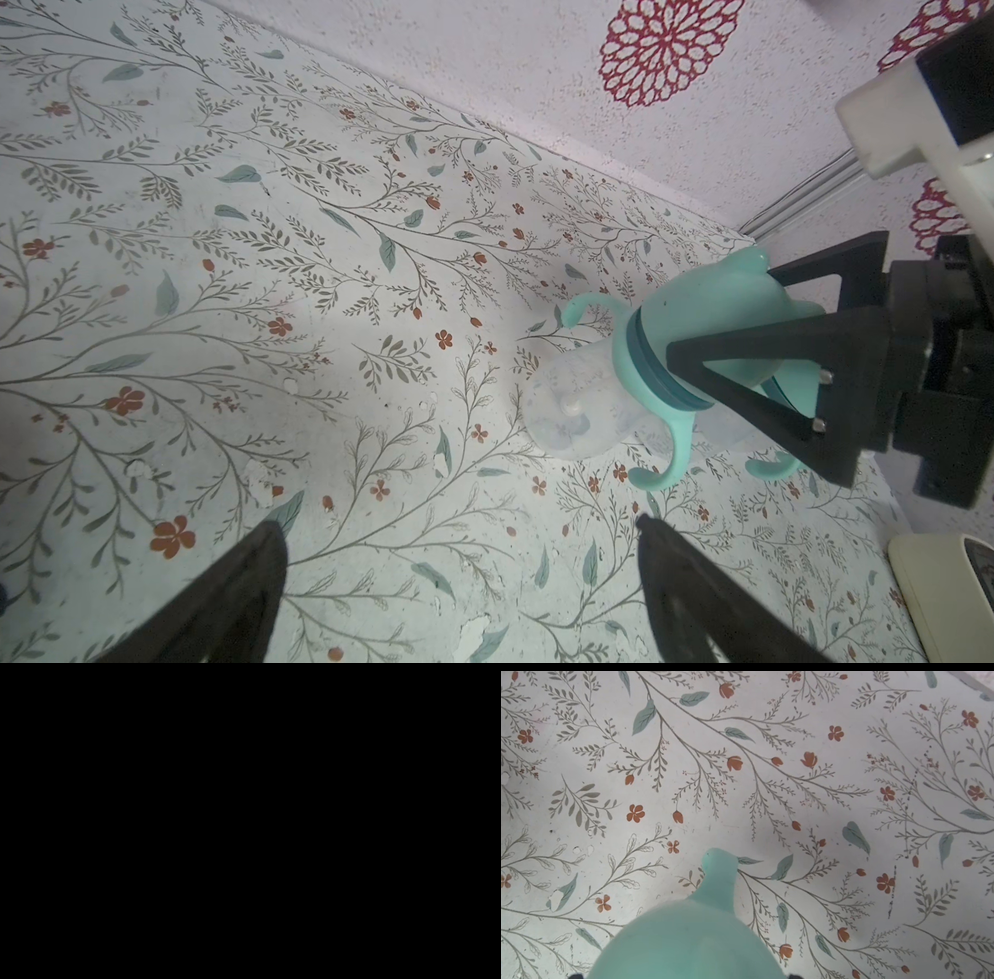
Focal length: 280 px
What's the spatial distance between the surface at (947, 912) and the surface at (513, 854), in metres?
~0.394 m.
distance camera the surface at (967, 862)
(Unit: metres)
~0.317 m.
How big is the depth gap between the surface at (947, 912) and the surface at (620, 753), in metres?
~0.046 m.
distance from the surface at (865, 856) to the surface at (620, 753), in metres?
~0.248 m.
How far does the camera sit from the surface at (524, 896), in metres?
~0.204 m.
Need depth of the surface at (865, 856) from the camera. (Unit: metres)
~0.292 m.
